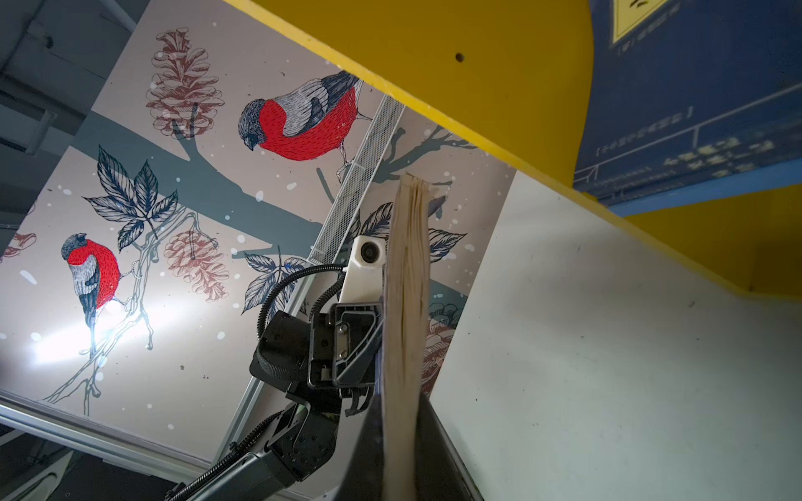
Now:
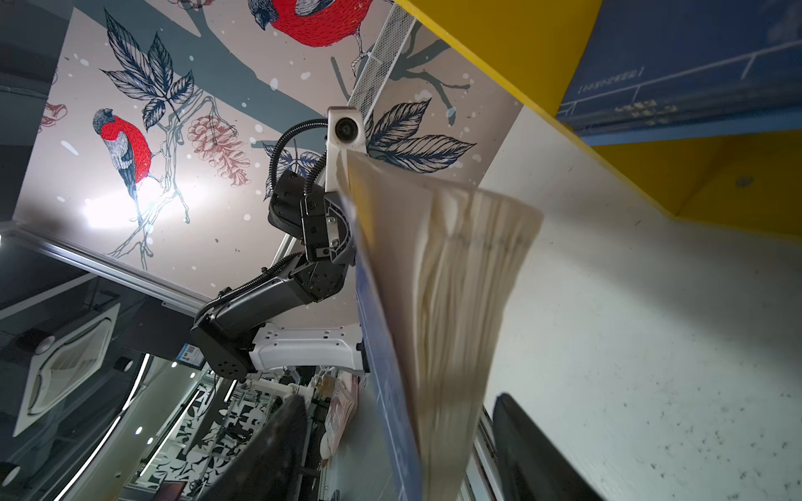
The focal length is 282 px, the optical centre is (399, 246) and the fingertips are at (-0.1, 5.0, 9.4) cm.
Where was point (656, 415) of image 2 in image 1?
out of view
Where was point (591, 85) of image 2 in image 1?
[613, 144]
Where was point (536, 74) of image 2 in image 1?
[541, 143]
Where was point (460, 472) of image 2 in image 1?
out of view
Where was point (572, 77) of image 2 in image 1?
[580, 142]
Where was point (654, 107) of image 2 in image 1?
[732, 148]
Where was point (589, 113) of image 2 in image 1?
[622, 175]
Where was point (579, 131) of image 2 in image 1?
[606, 199]
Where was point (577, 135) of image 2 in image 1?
[604, 205]
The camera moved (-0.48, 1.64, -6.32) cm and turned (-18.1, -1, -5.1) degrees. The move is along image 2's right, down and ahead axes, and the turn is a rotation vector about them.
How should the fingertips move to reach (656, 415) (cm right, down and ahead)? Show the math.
Same point in image 1: out of view, so can't triangulate
Depth ≈ 22.7 cm
Right of the camera ≈ 20.8 cm
Down from the camera ≈ 12.9 cm
From the fingertips = (right, down, depth) − fingertips = (20.8, 12.9, 22.7) − (-0.1, 5.0, 9.4) = (20.9, 7.9, 13.3) cm
If I closed now, would that point be between the fingertips? no
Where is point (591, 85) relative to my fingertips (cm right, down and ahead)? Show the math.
Same point in image 1: (613, 144)
Lens distortion: small
With the camera's turn undone = (613, 144) rotated by (18.1, 1, 5.1) degrees = (675, 49)
Disparity in x = 675 − 591 = 84 px
Pixels from centre = 675 − 399 = 276 px
Depth = (focal length × move right − pixels from centre × move ahead) / disparity = (282 × (-0.48) − 276 × (-6.32)) / 84 = (-135.36 − (-1744.32)) / 84 = 1608.96 / 84 = 19.2 cm
Right of the camera ≈ 13.1 cm
Down from the camera ≈ -10.3 cm
From the fingertips = (right, down, depth) − fingertips = (13.1, -10.3, 19.2) − (-0.1, 5.0, 9.4) = (13.2, -15.3, 9.8) cm
If I closed now, would that point be between the fingertips? no
